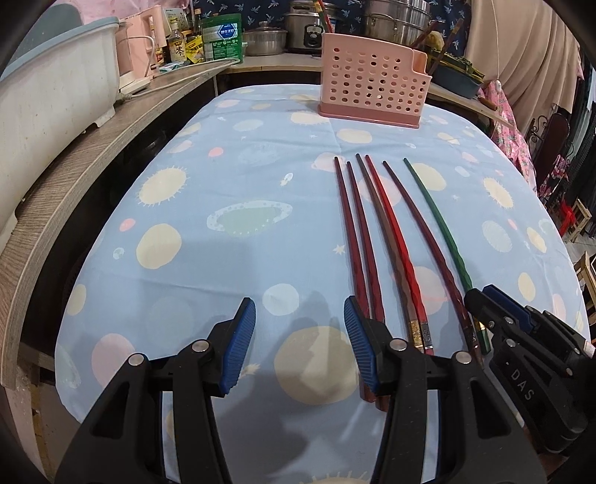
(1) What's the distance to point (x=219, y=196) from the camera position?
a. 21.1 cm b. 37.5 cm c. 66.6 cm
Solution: a
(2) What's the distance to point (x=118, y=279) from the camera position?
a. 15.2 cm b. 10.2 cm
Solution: a
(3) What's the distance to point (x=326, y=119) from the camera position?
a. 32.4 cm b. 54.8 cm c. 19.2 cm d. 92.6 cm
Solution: a
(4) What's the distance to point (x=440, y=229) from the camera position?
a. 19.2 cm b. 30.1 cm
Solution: a
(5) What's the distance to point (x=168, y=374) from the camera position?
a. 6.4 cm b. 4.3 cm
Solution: a
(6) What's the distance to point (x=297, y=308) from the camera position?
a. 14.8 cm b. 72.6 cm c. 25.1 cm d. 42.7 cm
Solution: a
